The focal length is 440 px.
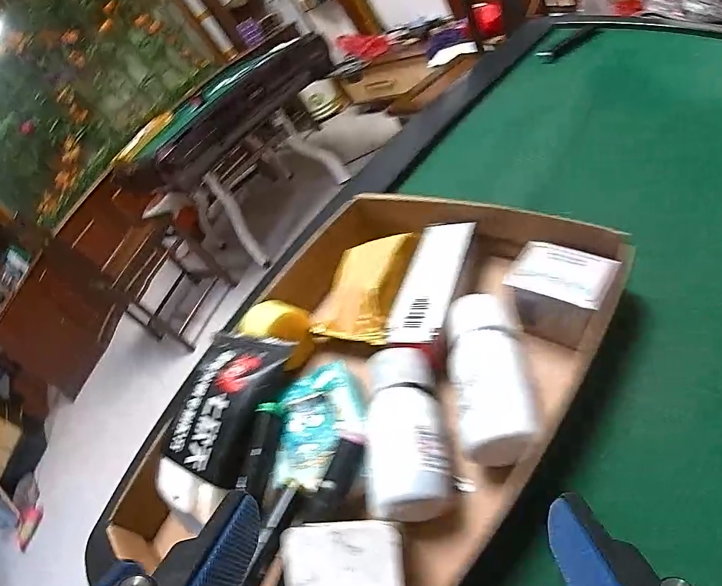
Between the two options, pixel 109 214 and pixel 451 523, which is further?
pixel 109 214

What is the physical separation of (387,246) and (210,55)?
10.869ft

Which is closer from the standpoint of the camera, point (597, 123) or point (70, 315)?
point (597, 123)

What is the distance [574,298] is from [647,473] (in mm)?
83

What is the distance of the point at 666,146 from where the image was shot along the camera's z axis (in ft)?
0.871

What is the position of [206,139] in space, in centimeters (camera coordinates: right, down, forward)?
(-54.9, -56.0, 144.3)

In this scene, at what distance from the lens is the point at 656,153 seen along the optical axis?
26.5 centimetres

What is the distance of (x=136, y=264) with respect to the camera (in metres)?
1.653

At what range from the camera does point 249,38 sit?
283.4 centimetres

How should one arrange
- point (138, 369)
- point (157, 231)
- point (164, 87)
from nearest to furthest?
point (157, 231) → point (138, 369) → point (164, 87)

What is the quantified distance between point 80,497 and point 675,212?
2.331 metres

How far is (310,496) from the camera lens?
181 mm

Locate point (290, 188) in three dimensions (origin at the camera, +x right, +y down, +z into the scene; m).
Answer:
(-0.396, -0.594, 2.430)

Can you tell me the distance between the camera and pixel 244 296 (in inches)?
74.72

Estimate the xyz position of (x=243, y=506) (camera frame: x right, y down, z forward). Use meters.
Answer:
(-0.030, 0.050, 0.096)

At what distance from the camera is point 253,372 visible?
236 mm

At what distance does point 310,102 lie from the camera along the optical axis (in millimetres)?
2909

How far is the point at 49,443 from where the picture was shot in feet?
7.221

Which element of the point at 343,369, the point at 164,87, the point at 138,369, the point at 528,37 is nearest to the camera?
the point at 343,369

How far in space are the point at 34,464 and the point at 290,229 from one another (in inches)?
88.64

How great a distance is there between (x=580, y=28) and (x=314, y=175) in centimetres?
202.2

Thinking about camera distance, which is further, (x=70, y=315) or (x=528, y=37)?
(x=70, y=315)

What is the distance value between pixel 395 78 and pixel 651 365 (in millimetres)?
2513
